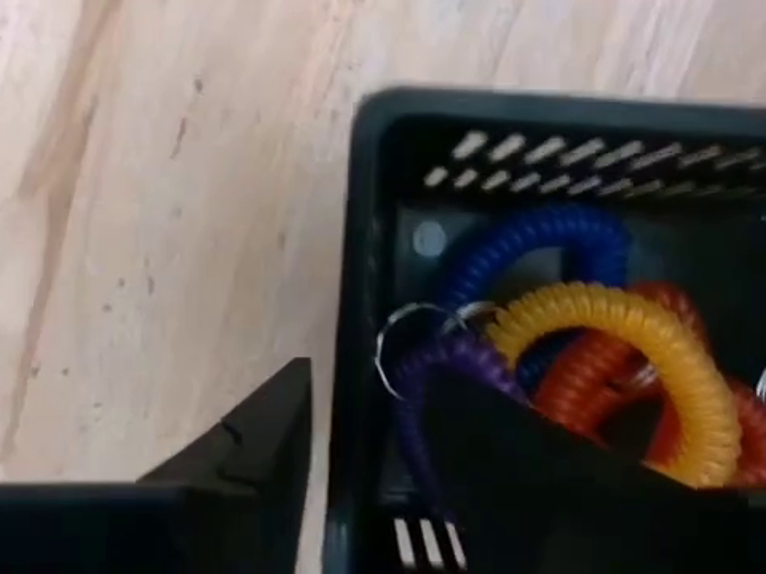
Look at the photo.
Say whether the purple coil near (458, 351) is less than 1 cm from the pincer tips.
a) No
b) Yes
a
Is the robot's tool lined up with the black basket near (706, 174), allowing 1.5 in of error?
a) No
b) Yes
a
